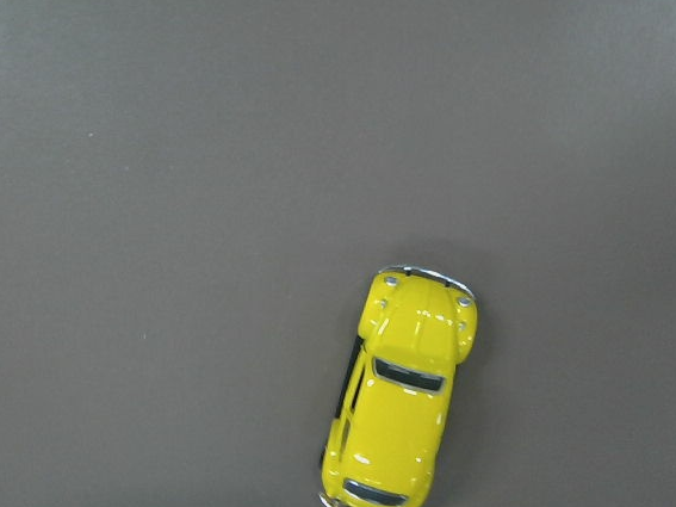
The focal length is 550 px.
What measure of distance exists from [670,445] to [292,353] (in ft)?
0.59

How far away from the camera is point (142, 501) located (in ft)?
0.86

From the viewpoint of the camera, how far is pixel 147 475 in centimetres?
26.3

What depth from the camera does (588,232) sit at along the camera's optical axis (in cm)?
25.4

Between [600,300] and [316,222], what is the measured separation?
13.6 centimetres

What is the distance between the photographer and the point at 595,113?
0.826ft

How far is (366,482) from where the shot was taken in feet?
0.75

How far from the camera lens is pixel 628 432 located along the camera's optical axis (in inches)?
10.06

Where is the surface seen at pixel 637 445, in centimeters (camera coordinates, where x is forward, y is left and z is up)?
(25.6, -13.9, -8.9)

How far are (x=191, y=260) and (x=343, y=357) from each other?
0.277 feet

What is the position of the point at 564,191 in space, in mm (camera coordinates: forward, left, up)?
(253, -104, 28)

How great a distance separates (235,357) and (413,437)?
0.294 feet

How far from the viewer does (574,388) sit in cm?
25.6

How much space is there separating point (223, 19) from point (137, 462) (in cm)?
21.1

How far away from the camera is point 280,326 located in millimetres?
259

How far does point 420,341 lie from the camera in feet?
0.76

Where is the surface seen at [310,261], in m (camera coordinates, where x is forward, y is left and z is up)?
(0.257, 0.013, -0.004)

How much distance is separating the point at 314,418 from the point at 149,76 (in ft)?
0.58
